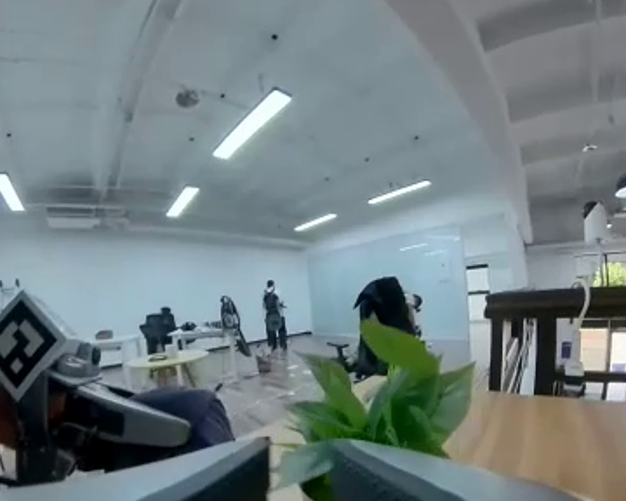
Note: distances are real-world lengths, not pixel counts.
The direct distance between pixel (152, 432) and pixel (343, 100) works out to 3.9 m.
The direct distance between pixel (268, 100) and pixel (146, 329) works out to 3.4 m.
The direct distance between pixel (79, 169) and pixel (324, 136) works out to 3.7 m.
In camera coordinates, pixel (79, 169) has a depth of 3.1 m.
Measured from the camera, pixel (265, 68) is 2.7 m away.
